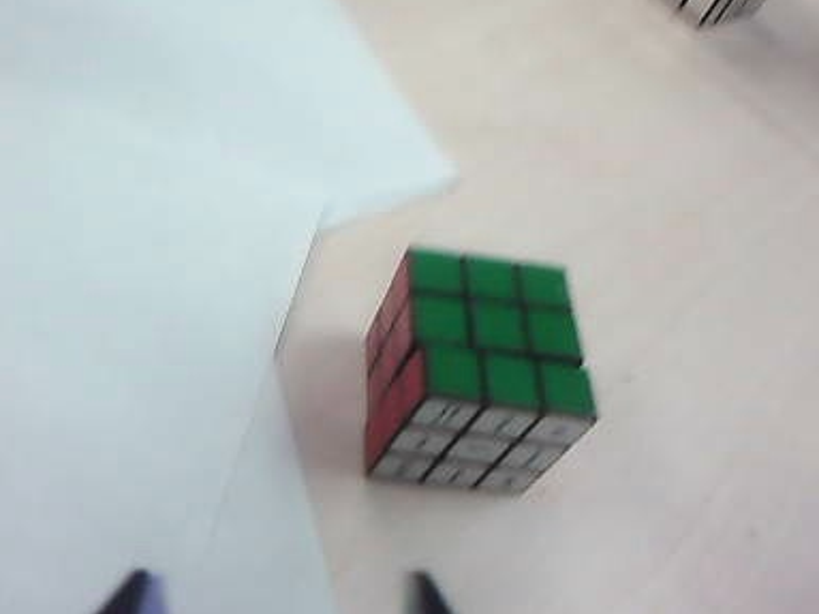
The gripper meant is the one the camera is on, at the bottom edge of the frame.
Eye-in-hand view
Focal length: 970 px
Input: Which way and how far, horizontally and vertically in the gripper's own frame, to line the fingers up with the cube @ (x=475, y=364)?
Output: Right by 38 mm, down by 110 mm.
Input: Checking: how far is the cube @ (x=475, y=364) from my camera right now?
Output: Approx. 298 mm.
